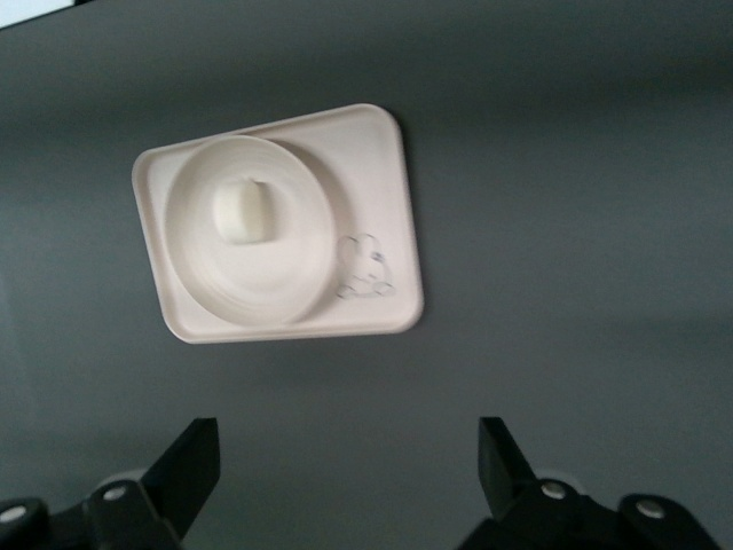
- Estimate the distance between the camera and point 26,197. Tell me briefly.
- Roughly 21.5 inches.
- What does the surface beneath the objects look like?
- The objects rest on a plain, dark grey surface.
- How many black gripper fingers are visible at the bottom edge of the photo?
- Two black gripper fingers are visible.
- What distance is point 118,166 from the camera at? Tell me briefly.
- Looks like 19.8 inches.
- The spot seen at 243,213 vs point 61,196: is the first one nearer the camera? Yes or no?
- yes
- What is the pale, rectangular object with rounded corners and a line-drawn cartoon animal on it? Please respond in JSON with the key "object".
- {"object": "tray"}
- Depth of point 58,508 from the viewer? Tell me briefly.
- 25.0 inches or so.
